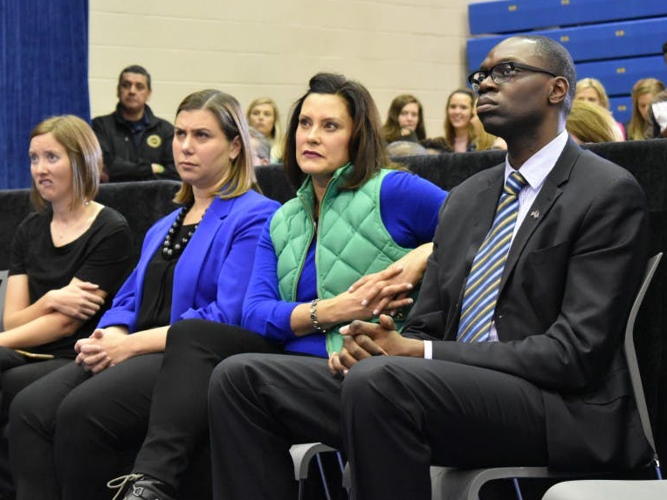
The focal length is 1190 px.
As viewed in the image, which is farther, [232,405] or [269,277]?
[269,277]

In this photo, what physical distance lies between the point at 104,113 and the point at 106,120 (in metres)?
0.79

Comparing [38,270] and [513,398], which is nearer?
[513,398]

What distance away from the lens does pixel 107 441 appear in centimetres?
283

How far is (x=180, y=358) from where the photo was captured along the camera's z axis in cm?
270

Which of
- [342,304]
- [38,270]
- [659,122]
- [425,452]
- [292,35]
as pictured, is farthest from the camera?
[292,35]

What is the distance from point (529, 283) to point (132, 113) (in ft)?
16.4

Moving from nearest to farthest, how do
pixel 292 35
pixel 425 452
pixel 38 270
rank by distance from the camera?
pixel 425 452, pixel 38 270, pixel 292 35

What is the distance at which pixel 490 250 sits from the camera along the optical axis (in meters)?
2.37

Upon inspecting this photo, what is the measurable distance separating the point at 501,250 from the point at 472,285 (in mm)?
91

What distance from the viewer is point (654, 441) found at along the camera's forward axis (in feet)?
8.61

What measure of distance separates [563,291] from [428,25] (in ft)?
24.1

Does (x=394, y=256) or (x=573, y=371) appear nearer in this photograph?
(x=573, y=371)

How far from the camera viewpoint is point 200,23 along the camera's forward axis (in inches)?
322

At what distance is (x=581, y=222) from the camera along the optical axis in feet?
7.32

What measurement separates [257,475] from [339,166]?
2.72 feet

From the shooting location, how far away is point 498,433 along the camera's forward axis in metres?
2.13

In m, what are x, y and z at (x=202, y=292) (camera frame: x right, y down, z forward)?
(-0.34, 0.11, 3.09)

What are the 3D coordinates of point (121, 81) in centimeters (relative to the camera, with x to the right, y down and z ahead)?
(-123, -98, 690)

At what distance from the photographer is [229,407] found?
239cm

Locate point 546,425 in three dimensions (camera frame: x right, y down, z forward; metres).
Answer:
(0.39, 0.32, 2.16)

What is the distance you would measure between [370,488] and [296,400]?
33 cm

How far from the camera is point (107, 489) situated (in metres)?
2.84
